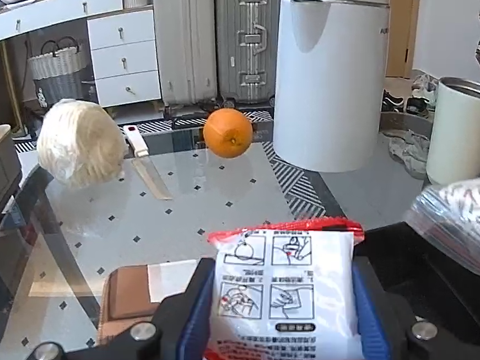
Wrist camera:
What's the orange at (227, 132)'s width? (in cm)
6.4 cm
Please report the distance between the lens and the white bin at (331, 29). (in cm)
33.4 cm
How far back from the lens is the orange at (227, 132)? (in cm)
40.4 cm
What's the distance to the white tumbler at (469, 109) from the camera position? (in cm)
31.9 cm
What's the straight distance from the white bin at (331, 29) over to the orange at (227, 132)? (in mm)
172 mm
